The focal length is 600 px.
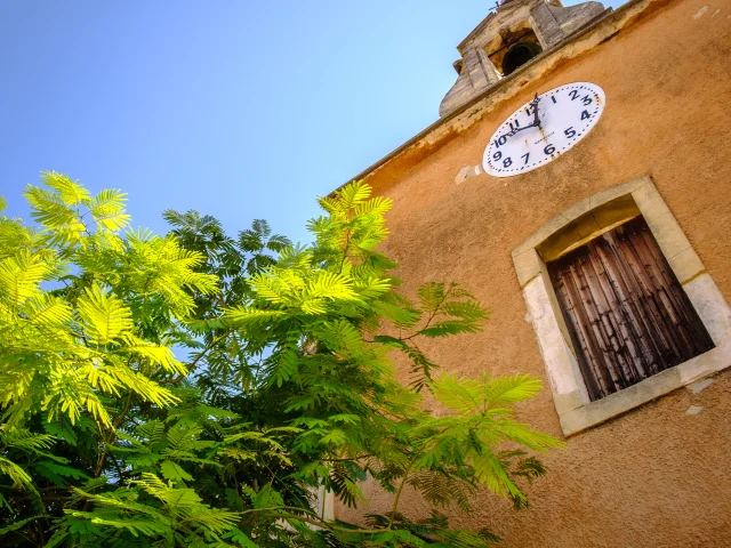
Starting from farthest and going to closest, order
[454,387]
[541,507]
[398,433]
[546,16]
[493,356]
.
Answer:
[546,16]
[493,356]
[541,507]
[398,433]
[454,387]

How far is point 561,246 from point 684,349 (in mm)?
1392

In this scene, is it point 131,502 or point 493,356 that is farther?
point 493,356

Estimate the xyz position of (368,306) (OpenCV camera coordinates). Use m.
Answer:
(0.01, 0.16, 2.88)

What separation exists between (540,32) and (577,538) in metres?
7.70

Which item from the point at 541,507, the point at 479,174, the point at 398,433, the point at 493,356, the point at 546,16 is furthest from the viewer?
the point at 546,16

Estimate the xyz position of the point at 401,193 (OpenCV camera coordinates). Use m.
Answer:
(0.41, -0.92, 6.77)

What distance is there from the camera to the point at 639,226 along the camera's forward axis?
4746mm

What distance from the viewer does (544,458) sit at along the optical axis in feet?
12.6

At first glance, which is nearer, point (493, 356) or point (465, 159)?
point (493, 356)

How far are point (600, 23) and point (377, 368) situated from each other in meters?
5.08

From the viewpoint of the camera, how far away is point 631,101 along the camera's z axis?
17.5 ft

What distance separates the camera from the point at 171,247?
2.87 metres

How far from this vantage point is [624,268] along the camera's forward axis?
15.2 feet

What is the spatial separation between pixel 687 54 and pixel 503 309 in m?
2.87

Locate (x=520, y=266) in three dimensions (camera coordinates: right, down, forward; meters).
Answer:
(1.28, -0.06, 4.91)

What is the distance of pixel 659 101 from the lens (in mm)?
5109

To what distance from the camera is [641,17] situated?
599 centimetres

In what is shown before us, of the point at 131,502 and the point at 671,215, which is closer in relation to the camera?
the point at 131,502

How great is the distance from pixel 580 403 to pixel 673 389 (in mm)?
578

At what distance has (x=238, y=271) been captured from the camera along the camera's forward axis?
4.70m

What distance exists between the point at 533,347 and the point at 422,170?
2.99 meters

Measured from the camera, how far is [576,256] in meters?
4.99
